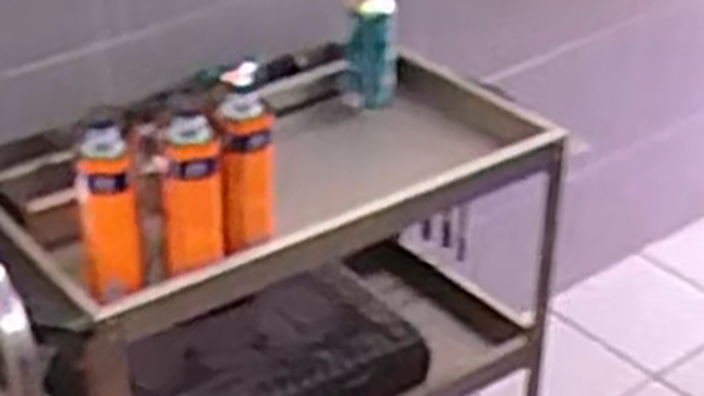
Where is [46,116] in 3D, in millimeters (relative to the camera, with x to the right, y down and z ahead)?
(-402, -107, 1669)

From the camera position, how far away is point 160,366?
5.807ft

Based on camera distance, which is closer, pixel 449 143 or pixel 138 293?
pixel 138 293

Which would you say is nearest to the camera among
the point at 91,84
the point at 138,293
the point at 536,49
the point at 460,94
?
the point at 138,293

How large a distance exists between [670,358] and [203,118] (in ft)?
5.537

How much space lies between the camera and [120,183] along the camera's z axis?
1.391m

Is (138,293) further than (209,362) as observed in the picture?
No

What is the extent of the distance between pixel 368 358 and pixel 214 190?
448 mm

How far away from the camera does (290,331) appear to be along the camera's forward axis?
70.60 inches

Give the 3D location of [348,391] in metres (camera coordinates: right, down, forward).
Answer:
(-0.005, 0.261, 1.745)

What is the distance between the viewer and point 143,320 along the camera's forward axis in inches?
54.85

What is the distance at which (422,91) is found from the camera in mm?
1870

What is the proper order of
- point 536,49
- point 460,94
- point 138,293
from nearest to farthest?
point 138,293
point 460,94
point 536,49

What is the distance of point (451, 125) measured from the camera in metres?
1.852

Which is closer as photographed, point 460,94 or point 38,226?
point 38,226

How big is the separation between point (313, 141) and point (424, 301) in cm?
31.7

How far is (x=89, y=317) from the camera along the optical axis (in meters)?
1.355

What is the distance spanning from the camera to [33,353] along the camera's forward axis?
1345 mm

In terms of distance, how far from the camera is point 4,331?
1.350 metres

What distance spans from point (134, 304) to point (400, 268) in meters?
0.698

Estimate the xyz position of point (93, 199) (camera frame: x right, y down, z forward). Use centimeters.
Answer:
(-28.5, 0.2, 140.3)

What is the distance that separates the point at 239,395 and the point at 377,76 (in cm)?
49.5

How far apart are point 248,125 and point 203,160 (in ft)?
0.239
